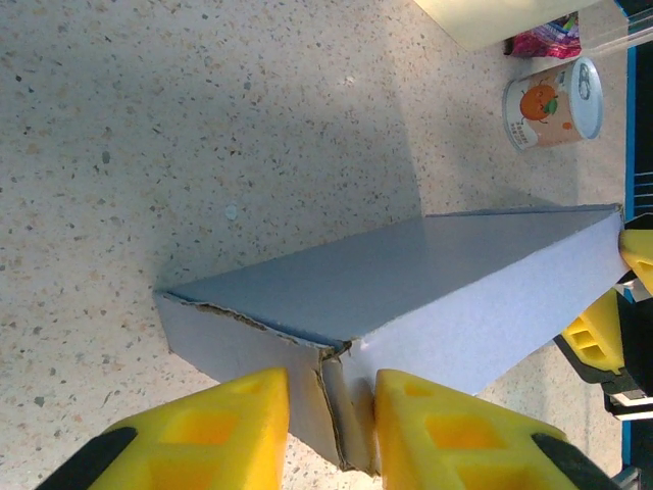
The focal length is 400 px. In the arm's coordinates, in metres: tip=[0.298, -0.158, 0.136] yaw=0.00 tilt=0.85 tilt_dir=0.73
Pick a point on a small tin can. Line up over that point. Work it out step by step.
Small tin can: at (552, 106)
Where the gripper would land: (331, 390)
Offset right in the picture ≈ 0.315 m
Offset up in the picture ≈ 0.170 m
Picture right, in the arm's axes = (cos(yaw), sin(yaw)) = (cos(0.00), sin(0.00)) = (1.000, 0.000)
Picture up, in the arm's axes = (-sin(yaw), cos(yaw)) = (0.000, 1.000)
Move = offset right * picture right + offset up * picture up = 0.315 * (1.000, 0.000) + 0.170 * (0.000, 1.000) = (0.315, 0.170) m
Goal = tip + move = (0.298, -0.158) + (0.315, 0.170) = (0.613, 0.012) m
Distance to move = sqrt(0.315^2 + 0.170^2) = 0.358 m
Lined up already (within 0.02 m)? 0.358 >= 0.02, so no
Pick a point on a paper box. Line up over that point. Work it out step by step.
Paper box: at (445, 300)
Where the gripper would land: (331, 390)
Offset right in the picture ≈ 0.035 m
Offset up in the picture ≈ 0.019 m
Picture right, in the arm's axes = (cos(yaw), sin(yaw)) = (cos(0.00), sin(0.00)) = (1.000, 0.000)
Picture up, in the arm's axes = (-sin(yaw), cos(yaw)) = (0.000, 1.000)
Move = offset right * picture right + offset up * picture up = 0.035 * (1.000, 0.000) + 0.019 * (0.000, 1.000) = (0.035, 0.019) m
Goal = tip + move = (0.298, -0.158) + (0.035, 0.019) = (0.333, -0.139) m
Distance to move = sqrt(0.035^2 + 0.019^2) = 0.040 m
Lined up already (within 0.02 m)? 0.040 >= 0.02, so no
